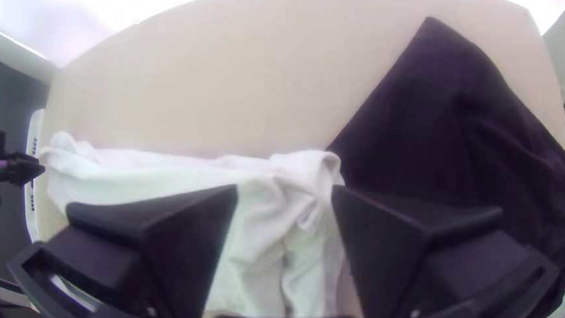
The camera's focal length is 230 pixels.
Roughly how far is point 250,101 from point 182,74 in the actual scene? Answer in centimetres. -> Close to 10.2 centimetres.
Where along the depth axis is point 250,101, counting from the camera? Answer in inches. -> Roughly 8.1 inches.
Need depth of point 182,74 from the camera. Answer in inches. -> Roughly 9.2 inches from the viewpoint.
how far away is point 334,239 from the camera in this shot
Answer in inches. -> 5.5 inches or so.
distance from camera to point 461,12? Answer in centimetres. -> The camera is 15.6 centimetres from point 461,12.
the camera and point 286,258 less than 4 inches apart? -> No
